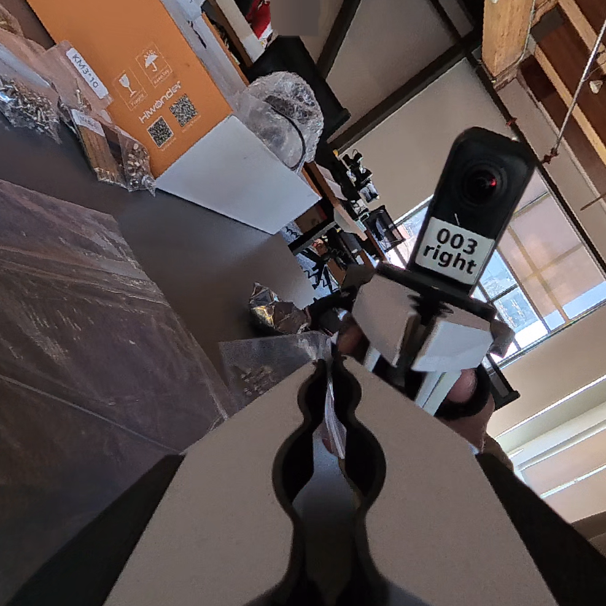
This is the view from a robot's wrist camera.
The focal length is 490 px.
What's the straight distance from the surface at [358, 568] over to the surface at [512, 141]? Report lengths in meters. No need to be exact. 0.26 m
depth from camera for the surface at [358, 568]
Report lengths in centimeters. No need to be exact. 7 cm
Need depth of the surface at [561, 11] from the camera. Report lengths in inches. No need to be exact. 216 in
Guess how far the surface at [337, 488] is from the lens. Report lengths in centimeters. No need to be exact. 37 cm
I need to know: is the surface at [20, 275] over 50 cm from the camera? no
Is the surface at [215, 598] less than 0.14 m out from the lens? yes
